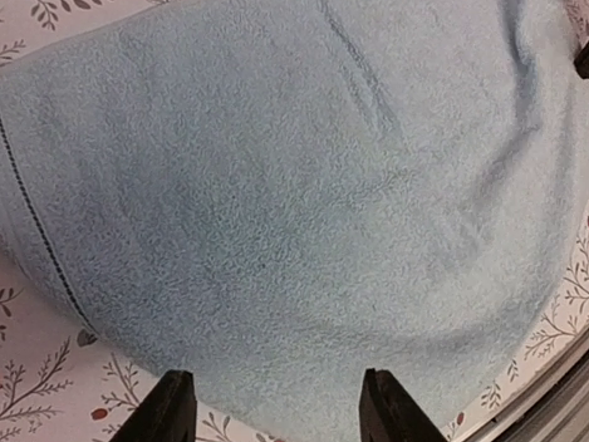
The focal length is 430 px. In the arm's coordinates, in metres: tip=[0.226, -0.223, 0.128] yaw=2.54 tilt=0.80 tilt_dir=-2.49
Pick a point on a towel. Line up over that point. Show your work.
Towel: at (290, 182)
Going straight down, the gripper lands at: (207, 343)
Offset right in the image ≈ 0.045 m
Offset up in the image ≈ 0.089 m
Image right, in the arm's axes = (cos(yaw), sin(yaw)) = (cos(2.54), sin(2.54)) = (-0.824, 0.566)
Image up, in the arm's axes = (-sin(yaw), cos(yaw)) = (-0.566, -0.824)
Move = offset right × image right + offset up × image up = 0.045 × (-0.824, 0.566) + 0.089 × (-0.566, -0.824) = (-0.087, -0.048) m
Goal = tip + move = (0.226, -0.223) + (-0.087, -0.048) = (0.139, -0.271) m
Length of the move = √((-0.087)² + (-0.048)²) = 0.099 m
Lined up before moving (within 0.02 m)? 0.099 ≥ 0.02, so no
